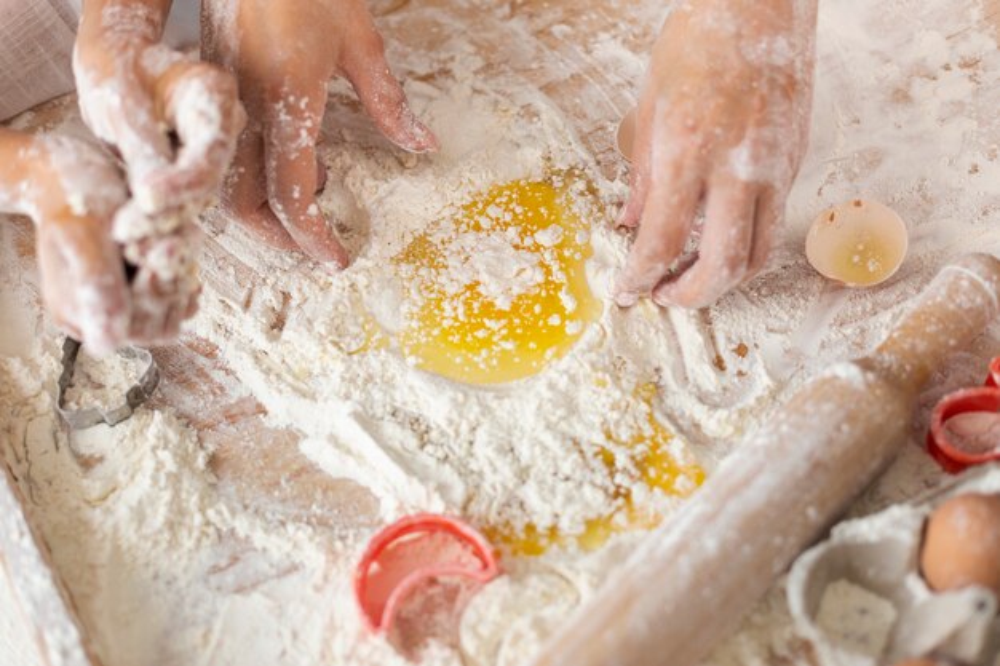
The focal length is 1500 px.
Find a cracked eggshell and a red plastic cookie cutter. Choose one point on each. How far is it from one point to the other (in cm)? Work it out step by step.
Cracked eggshell: at (857, 243), depth ≈ 65.5 cm
Red plastic cookie cutter: at (417, 562), depth ≈ 57.9 cm
Difference across the image ≈ 22.8 cm
Depth difference = 65.5 - 57.9 = 7.6 cm
Distance = sqrt(difference across the image^2 + depth difference^2) = sqrt(22.8^2 + 7.6^2) = 24.0 cm
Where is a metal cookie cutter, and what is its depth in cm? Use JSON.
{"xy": [128, 398], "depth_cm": 61.7}
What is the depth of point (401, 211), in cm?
66.6
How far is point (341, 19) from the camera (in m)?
0.63
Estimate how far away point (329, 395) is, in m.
0.62
